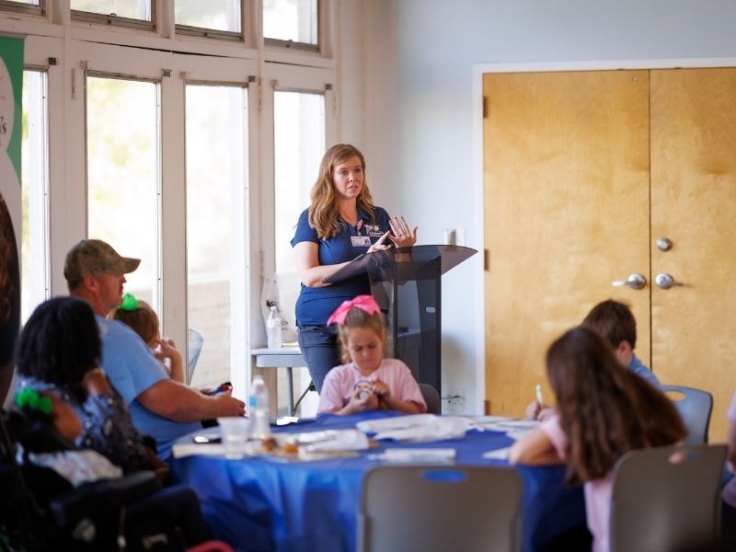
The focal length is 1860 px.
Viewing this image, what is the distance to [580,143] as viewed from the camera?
10.4 m

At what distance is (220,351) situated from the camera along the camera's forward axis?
32.1ft

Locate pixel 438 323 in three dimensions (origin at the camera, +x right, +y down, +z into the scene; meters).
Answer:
(0.32, 0.21, 8.33)

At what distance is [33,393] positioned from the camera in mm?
5075

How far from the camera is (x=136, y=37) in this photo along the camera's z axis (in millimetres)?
8632

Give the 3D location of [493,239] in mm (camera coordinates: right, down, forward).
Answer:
(724, -209, 10695)

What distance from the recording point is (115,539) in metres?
4.85

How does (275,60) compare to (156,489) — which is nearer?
(156,489)

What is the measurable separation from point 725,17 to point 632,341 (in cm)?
450

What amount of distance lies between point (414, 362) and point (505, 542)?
145 inches

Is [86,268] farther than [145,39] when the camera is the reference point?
No

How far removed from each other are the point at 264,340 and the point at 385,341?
256 cm

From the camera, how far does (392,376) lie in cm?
651

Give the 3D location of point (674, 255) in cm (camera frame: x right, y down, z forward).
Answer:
(170, -11, 1030)

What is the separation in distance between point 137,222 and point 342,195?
118cm

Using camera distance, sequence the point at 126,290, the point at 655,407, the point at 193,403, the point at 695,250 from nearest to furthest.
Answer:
the point at 655,407, the point at 193,403, the point at 126,290, the point at 695,250

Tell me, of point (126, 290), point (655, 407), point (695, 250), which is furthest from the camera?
point (695, 250)

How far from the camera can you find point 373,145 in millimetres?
10868

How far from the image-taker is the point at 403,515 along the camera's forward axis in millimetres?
4639

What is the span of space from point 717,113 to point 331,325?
3098mm

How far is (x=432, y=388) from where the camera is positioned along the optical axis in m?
6.93

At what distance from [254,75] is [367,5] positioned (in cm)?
128

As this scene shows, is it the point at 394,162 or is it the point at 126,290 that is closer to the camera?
the point at 126,290
